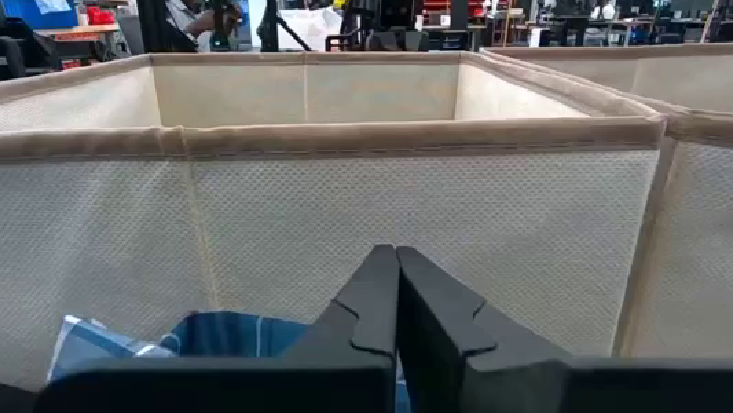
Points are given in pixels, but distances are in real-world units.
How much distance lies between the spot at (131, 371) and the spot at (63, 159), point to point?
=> 13.4 centimeters
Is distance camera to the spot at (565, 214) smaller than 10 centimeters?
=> No
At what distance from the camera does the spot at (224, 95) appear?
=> 41.9 centimeters
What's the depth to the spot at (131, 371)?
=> 3.2 centimeters
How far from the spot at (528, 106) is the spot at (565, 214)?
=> 12.9 centimeters
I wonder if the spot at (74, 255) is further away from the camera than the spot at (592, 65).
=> No
